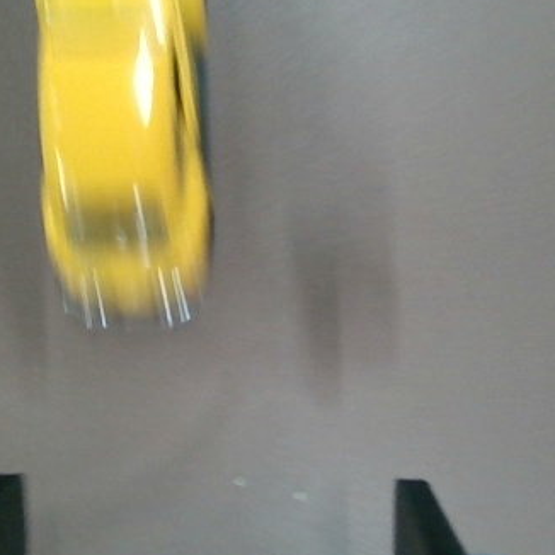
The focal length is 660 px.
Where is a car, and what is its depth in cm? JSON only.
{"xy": [123, 135], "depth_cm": 13.5}
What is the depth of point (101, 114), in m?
0.13
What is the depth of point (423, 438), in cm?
20.4
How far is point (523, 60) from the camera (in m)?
0.20
